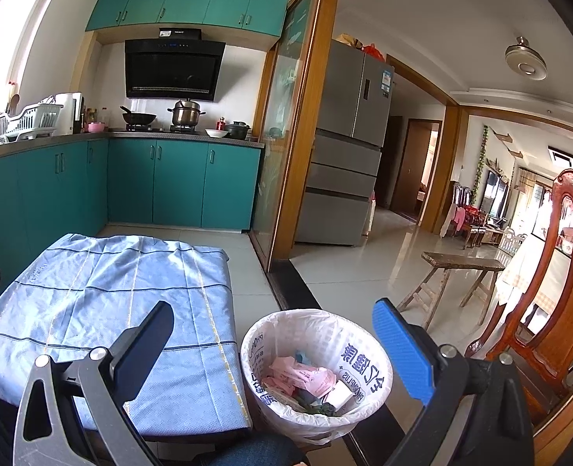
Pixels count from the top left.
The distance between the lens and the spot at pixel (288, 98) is 1.43 m.
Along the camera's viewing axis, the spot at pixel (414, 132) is 4.18 m out.
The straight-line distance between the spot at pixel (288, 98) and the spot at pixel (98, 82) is 1.96 m.
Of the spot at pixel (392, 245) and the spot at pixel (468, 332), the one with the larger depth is the spot at pixel (392, 245).
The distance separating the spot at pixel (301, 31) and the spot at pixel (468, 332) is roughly 2.36 m.
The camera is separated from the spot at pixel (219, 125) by 2.02 m.
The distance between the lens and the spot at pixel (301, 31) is 1.21 m.
